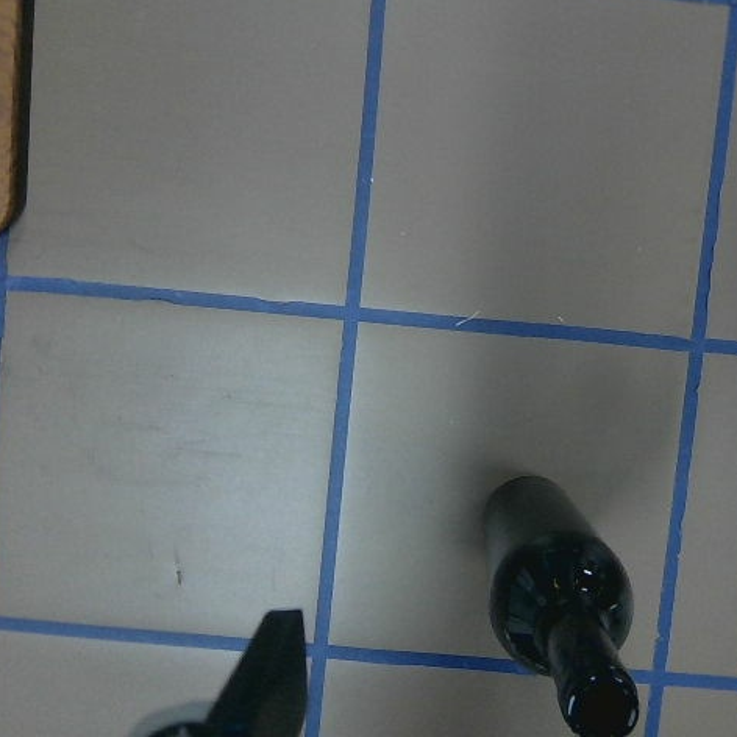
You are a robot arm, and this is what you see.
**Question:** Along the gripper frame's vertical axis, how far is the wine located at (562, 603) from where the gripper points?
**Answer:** 6.9 centimetres down.

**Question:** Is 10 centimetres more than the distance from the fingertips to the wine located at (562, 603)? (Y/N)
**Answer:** N.

